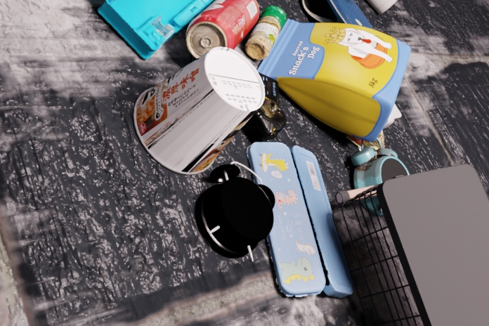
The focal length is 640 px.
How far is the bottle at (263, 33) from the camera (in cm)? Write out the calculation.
Endpoints: (279, 6), (252, 58)
Real span ≈ 9.2 cm
Span in pixels = √((279 − 252)² + (58 − 6)²) = 59 px
Distance = focal length × real span / span in pixels = 640 × 9.2 / 59 = 99.8 cm
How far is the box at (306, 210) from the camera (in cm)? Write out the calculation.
Endpoints: (281, 142), (317, 294)
Real span ≈ 20.2 cm
Span in pixels = √((317 − 281)² + (294 − 142)²) = 156 px
Distance = focal length × real span / span in pixels = 640 × 20.2 / 156 = 82.9 cm
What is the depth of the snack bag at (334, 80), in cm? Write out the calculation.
Endpoints: (275, 41), (396, 98)
Real span ≈ 20.9 cm
Span in pixels = √((396 − 275)² + (98 − 41)²) = 134 px
Distance = focal length × real span / span in pixels = 640 × 20.9 / 134 = 99.8 cm
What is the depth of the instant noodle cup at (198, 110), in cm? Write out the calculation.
Endpoints: (145, 150), (259, 73)
Real span ≈ 16.2 cm
Span in pixels = √((259 − 145)² + (150 − 73)²) = 138 px
Distance = focal length × real span / span in pixels = 640 × 16.2 / 138 = 75.1 cm
